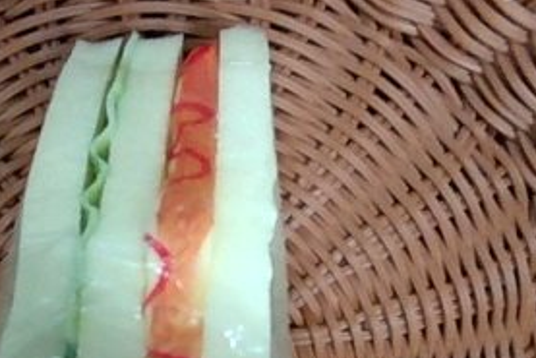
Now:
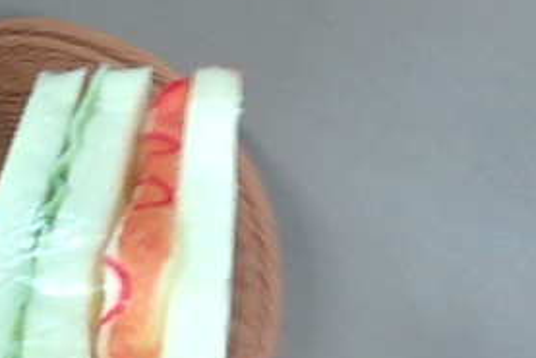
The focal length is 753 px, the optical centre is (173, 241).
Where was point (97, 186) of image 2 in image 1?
moved
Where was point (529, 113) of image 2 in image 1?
out of view
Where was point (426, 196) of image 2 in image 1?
out of view
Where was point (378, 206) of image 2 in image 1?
out of view
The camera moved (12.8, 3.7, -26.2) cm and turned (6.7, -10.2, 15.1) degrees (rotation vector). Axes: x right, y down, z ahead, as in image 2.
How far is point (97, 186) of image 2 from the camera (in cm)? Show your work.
Same point in image 1: it moved, so can't triangulate
Depth by eye ≈ 16.5 cm
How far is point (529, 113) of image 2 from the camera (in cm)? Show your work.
Same point in image 1: out of view, so can't triangulate
Depth by eye ≈ 42.5 cm
